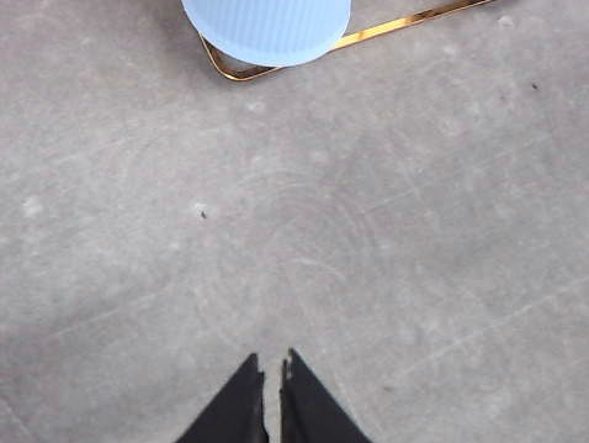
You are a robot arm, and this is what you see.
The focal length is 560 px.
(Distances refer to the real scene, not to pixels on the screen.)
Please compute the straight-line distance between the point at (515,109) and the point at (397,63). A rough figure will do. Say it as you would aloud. three inches
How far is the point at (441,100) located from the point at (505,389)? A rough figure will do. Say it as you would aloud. six inches
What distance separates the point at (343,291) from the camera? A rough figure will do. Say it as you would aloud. eleven inches
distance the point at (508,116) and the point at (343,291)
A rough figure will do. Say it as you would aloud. six inches
